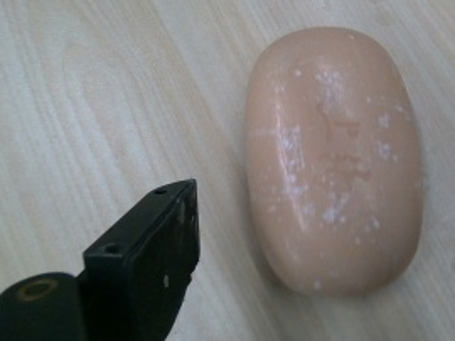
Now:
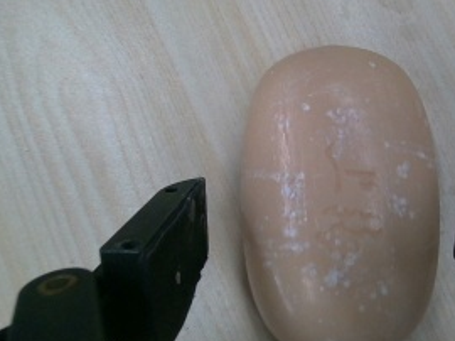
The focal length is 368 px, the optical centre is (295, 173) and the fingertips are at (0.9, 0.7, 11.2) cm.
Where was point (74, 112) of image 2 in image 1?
[96, 100]
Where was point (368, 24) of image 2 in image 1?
[347, 13]
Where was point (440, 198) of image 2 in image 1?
[423, 157]
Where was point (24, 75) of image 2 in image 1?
[52, 72]
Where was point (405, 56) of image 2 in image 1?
[381, 37]
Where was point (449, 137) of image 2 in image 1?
[426, 104]
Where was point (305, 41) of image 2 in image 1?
[294, 29]
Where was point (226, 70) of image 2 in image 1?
[227, 58]
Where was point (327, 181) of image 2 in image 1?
[319, 132]
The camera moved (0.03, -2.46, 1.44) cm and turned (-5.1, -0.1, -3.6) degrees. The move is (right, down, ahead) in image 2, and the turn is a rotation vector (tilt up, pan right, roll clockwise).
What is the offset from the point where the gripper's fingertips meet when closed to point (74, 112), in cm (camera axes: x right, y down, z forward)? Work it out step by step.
Match in image 1: (96, 100)
Lens distortion: small
Corrected for the turn = (96, 100) rotated by (5.1, 0.1, 3.6) degrees = (98, 53)
Disparity in y = 53 - 112 = -59 px
Pixels from centre = 53 - 173 = -120 px
Depth = (focal length · move down - pixels from centre · move ahead) / disparity = (368 · (-2.46) - (-120) · 1.44) / (-59) = (-905.28 - (-172.8)) / (-59) = -732.48 / (-59) = 12.4 cm
Right of the camera = (x - centre x) · depth / focal length = (74 - 295) · 12.4 / 368 = -7.4 cm
Down from the camera = (y - centre y) · depth / focal length = (112 - 173) · 12.4 / 368 = -2.1 cm
From the fingertips = (right, down, depth) - fingertips = (-7.4, -2.1, 12.4) - (0.9, 0.7, 11.2) = (-8.3, -2.8, 1.2) cm
Between the fingers? no
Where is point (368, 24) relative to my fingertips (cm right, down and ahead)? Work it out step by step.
Match in image 1: (347, 13)
Lens distortion: small
Corrected for the turn = (347, 13) rotated by (5.1, 0.1, 3.6) degrees = (361, -24)
Disparity in y = -24 - 24 = -48 px
Pixels from centre = -24 - 173 = -197 px
Depth = (focal length · move down - pixels from centre · move ahead) / disparity = (368 · (-2.46) - (-197) · 1.44) / (-48) = (-905.28 - (-283.68)) / (-48) = -621.6 / (-48) = 13.0 cm
Right of the camera = (x - centre x) · depth / focal length = (368 - 295) · 13.0 / 368 = 2.6 cm
Down from the camera = (y - centre y) · depth / focal length = (24 - 173) · 13.0 / 368 = -5.3 cm
From the fingertips = (right, down, depth) - fingertips = (2.6, -5.3, 13.0) - (0.9, 0.7, 11.2) = (1.7, -6.0, 1.8) cm
Between the fingers? no
